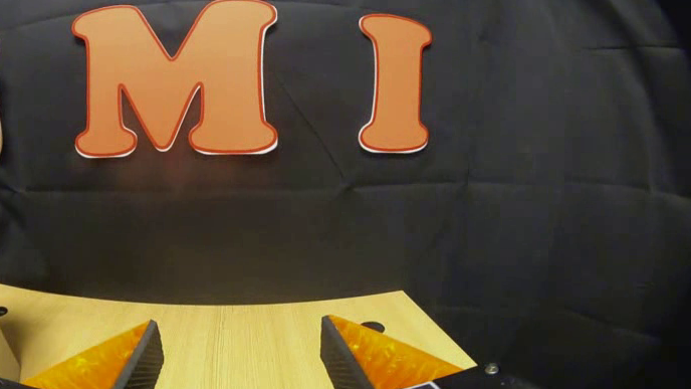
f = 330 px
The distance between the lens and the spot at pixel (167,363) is 41.8 cm.
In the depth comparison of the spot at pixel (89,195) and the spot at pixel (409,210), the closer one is the spot at pixel (89,195).
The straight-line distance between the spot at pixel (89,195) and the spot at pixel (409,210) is 66.2 cm.
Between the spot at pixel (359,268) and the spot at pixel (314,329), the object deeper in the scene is the spot at pixel (359,268).
